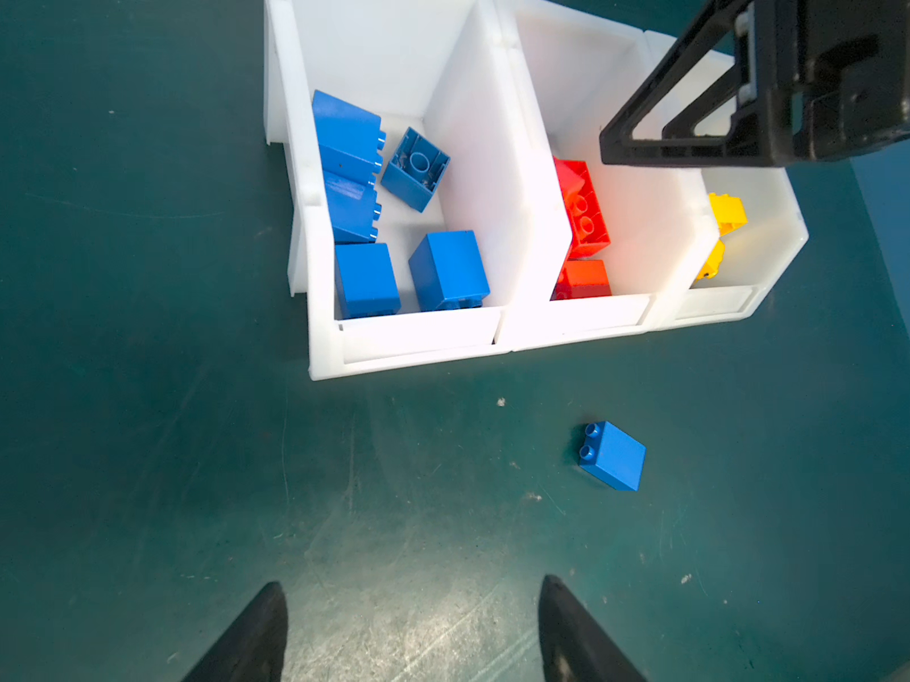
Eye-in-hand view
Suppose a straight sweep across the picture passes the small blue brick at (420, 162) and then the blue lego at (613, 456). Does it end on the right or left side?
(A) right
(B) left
A
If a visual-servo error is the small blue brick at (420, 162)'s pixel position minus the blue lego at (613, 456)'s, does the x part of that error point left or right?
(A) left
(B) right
A
